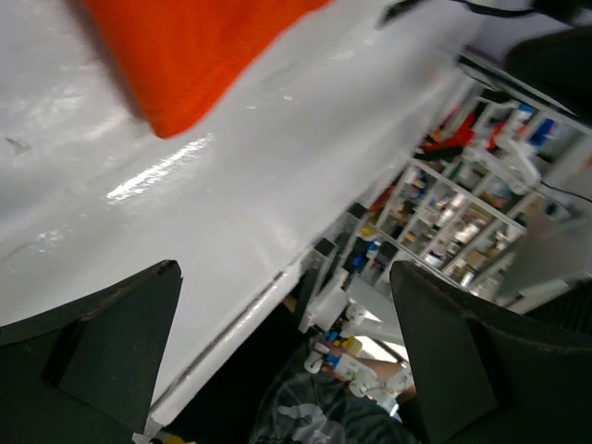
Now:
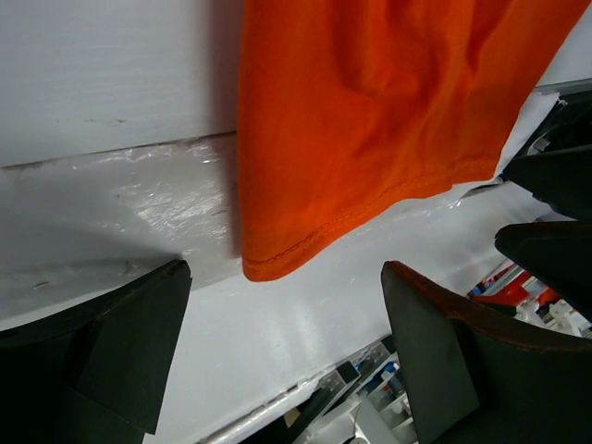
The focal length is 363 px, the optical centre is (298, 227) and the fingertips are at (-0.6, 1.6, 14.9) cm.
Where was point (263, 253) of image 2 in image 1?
[161, 99]
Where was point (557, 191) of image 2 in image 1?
out of view
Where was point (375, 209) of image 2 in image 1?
[272, 29]
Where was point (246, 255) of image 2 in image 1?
[147, 109]
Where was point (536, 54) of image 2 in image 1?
out of view
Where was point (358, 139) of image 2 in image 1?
out of view
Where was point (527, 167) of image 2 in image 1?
out of view
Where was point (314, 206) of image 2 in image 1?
[195, 35]
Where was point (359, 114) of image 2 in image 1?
out of view
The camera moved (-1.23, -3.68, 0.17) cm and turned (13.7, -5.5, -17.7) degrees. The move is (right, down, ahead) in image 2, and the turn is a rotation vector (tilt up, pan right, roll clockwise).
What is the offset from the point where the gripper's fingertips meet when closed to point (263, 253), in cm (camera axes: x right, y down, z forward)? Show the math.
In image 1: (161, 99)
Lens distortion: small
Corrected for the turn = (161, 99) rotated by (-13.7, 5.5, 17.7) degrees = (235, 165)
Parallax in y = 165 - 253 = -88 px
Pixels from centre = 165 - 227 = -62 px
Depth = (focal length * move down - pixels from centre * move ahead) / parallax = (363 * (-3.68) - (-62) * 0.17) / (-88) = (-1335.84 - (-10.54)) / (-88) = -1325.3 / (-88) = 15.1 cm
Right of the camera = (x - centre x) * depth / focal length = (263 - 298) * 15.1 / 363 = -1.5 cm
Down from the camera = (y - centre y) * depth / focal length = (253 - 227) * 15.1 / 363 = 1.1 cm
From the fingertips = (right, down, depth) - fingertips = (-1.5, 1.1, 15.1) - (-0.6, 1.6, 14.9) = (-0.9, -0.5, 0.2) cm
Is that point where the fingertips would close? yes
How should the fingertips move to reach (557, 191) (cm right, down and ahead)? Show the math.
In image 1: out of view, so can't triangulate
Depth by eye: about 21.9 cm
Right of the camera: about 15.8 cm
Down from the camera: about -2.2 cm
From the fingertips = (right, down, depth) - fingertips = (15.8, -2.2, 21.9) - (-0.6, 1.6, 14.9) = (16.4, -3.8, 7.0) cm
Is that point where the fingertips would close? no
